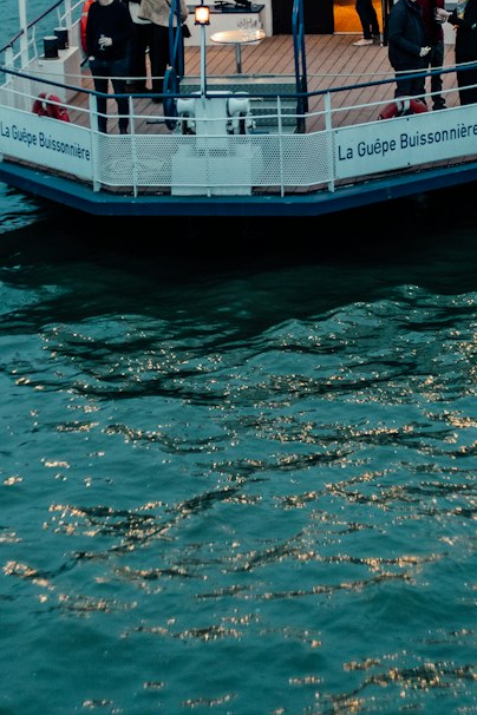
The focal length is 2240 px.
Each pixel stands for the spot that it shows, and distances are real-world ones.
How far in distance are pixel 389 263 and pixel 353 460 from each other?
4.19 meters

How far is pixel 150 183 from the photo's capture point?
76.6 ft

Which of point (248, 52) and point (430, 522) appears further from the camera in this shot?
point (248, 52)

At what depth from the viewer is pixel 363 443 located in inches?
808

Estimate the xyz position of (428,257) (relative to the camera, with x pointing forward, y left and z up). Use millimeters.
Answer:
(24023, -2037, 1069)

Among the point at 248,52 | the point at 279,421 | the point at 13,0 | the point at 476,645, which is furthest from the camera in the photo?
the point at 13,0

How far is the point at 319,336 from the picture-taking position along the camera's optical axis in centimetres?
2243

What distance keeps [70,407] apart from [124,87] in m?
4.59

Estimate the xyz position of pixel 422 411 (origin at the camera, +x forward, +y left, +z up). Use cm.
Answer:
(2100, -172, -50)

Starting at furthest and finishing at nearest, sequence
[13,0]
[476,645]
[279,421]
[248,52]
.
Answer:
[13,0], [248,52], [279,421], [476,645]

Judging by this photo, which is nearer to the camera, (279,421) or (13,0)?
(279,421)

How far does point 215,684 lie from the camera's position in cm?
1730

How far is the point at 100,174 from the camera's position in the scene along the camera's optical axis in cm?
2346

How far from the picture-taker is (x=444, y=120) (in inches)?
920

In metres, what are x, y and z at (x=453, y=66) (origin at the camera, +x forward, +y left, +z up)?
(23.03, -2.24, 3.01)

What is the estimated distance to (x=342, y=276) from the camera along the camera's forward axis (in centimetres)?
2362

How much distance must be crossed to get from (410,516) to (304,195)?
194 inches

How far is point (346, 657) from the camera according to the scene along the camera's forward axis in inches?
691

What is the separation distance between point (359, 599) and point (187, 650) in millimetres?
1497

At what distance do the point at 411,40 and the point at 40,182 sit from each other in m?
4.24

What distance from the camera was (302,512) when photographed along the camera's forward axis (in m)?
19.4

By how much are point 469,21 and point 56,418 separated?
655 cm

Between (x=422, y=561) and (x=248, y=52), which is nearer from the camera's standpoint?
(x=422, y=561)
